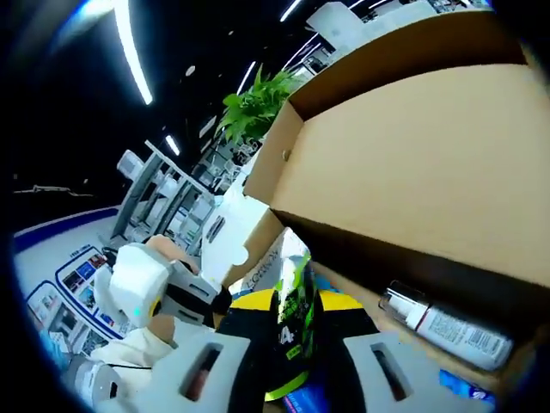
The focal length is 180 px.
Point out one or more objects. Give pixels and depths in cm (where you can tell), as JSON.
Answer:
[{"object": "cardboard wall", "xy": [412, 163], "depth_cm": 8.0}, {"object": "face mask packet", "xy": [296, 301]}]

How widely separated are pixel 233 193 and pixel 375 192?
122.0cm

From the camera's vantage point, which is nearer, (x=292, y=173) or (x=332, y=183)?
(x=332, y=183)

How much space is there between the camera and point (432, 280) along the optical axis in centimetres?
7.5

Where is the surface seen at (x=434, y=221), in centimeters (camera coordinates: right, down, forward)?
(6.5, 0.5, 6.1)

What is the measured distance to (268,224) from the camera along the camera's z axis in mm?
227

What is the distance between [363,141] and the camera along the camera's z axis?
0.122m

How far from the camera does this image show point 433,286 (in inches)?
3.16

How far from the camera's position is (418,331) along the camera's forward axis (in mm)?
76

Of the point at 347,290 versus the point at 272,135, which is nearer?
the point at 347,290

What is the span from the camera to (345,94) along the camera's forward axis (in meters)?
0.163

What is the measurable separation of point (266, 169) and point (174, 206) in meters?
2.622

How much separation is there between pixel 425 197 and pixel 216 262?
0.657 meters

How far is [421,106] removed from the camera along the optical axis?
3.15 inches

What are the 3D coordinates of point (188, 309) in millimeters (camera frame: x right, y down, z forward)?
(-122, 121, 170)

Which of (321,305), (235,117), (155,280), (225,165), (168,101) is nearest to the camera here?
(321,305)

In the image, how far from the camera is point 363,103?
0.445ft

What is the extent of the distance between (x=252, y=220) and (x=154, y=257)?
1.365 ft
